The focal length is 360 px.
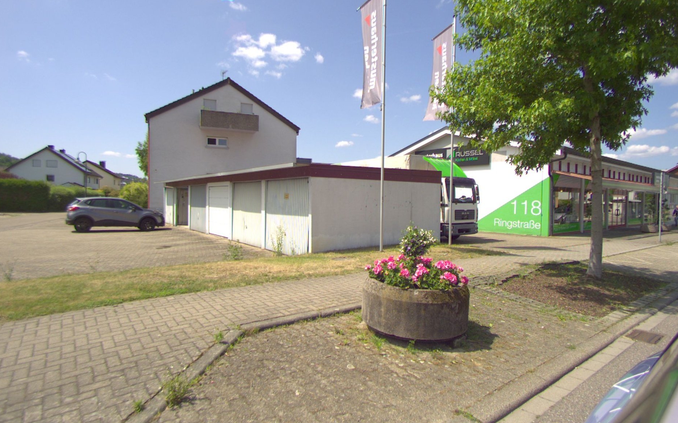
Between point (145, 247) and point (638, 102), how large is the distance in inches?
525

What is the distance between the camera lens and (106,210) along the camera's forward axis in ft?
54.1

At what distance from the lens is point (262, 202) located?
11.5 m

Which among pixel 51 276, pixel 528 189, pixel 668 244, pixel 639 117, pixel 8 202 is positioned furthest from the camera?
pixel 8 202

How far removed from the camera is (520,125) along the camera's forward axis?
578cm

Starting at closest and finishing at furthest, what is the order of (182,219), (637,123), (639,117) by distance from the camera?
(639,117) → (637,123) → (182,219)

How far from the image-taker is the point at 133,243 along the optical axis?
12466mm

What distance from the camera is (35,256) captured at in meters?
9.24

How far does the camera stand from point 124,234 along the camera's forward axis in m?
15.3

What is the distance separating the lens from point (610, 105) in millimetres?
6889

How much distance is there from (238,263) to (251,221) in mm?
5050

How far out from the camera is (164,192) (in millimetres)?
22401

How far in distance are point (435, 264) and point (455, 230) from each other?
20.7 ft

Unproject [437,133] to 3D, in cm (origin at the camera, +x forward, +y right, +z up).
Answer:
(2317, 635, 482)

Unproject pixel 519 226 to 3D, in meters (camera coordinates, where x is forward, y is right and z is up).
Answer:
(19.56, 9.71, -0.80)

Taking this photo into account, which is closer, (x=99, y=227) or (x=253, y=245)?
(x=253, y=245)

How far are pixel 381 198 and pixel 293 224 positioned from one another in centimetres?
266

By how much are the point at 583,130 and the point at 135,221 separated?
58.4 feet

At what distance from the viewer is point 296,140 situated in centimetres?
3023

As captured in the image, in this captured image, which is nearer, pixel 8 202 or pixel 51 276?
pixel 51 276

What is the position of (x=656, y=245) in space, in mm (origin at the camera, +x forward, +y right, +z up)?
(13835, 12028, -1263)

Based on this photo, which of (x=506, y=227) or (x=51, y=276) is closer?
(x=51, y=276)

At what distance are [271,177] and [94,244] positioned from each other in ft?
20.7
